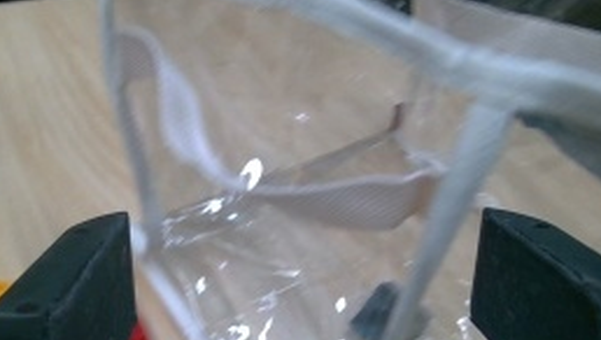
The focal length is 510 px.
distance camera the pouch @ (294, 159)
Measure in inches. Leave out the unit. 15.4
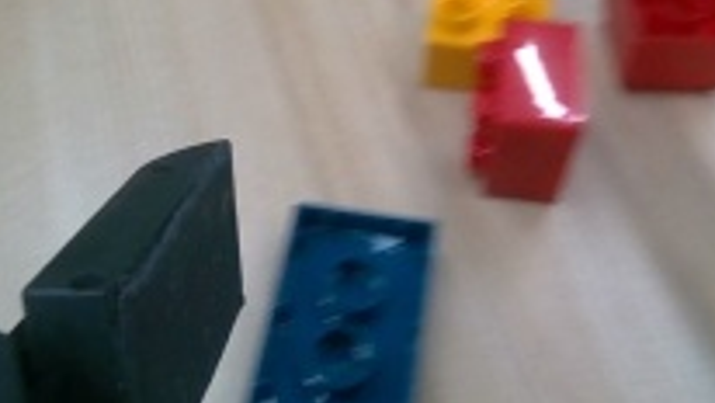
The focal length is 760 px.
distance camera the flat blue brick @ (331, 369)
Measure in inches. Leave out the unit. 6.1
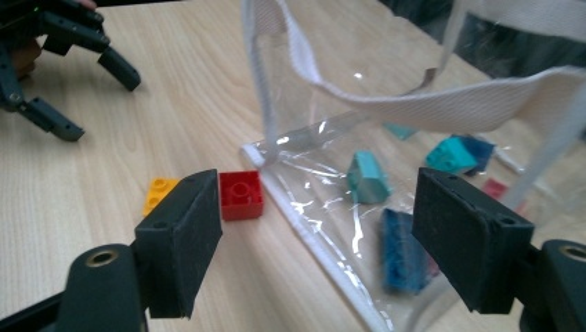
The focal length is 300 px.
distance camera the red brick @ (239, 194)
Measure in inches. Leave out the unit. 9.1
